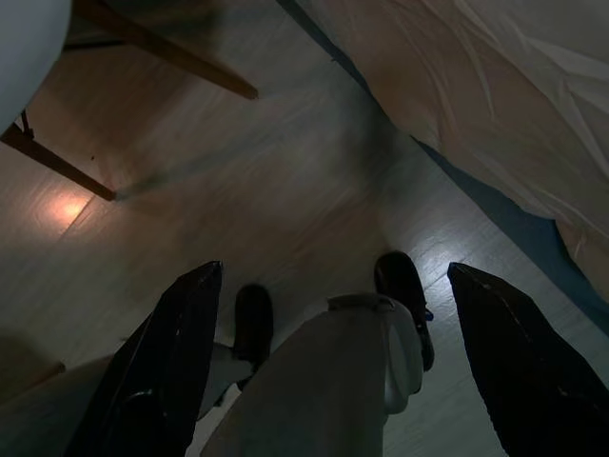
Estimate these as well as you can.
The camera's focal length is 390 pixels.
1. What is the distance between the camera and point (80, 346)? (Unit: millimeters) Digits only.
800
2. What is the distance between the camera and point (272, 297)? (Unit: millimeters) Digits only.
680
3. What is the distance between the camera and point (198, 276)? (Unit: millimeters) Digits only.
98
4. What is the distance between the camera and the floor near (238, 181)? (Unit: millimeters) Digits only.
685
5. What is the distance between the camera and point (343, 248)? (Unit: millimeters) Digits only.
645
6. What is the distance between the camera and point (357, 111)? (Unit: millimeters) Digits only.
629
